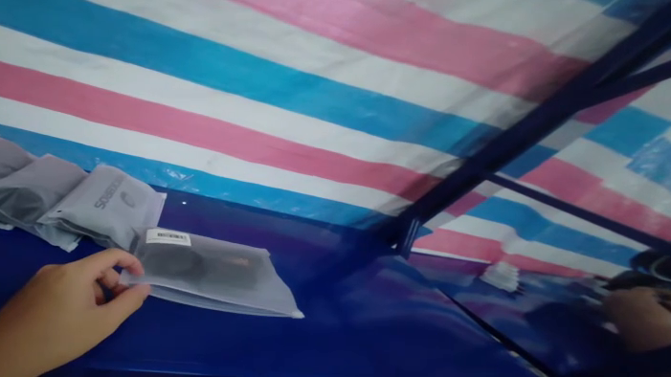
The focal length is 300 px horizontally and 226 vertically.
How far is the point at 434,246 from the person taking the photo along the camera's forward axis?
93.4cm

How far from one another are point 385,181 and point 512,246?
52.0 cm

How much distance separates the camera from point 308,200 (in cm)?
67.7

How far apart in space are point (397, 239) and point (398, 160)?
0.22 meters

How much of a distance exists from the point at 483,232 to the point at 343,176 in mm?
483

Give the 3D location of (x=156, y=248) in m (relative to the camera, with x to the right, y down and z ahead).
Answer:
(-0.166, 0.078, 0.259)

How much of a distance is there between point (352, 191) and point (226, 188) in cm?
25.1

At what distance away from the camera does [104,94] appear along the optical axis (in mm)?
376

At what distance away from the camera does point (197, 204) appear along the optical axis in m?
0.60

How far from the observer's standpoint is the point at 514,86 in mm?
638

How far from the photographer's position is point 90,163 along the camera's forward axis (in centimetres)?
41.5

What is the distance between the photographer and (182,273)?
0.26 metres

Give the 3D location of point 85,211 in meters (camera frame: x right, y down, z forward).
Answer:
(-0.238, 0.026, 0.236)

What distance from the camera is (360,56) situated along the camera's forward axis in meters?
0.52

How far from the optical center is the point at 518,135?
0.69 metres

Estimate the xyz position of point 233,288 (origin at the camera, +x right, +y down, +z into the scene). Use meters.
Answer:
(-0.090, 0.131, 0.280)

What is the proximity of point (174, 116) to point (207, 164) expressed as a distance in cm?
13.2
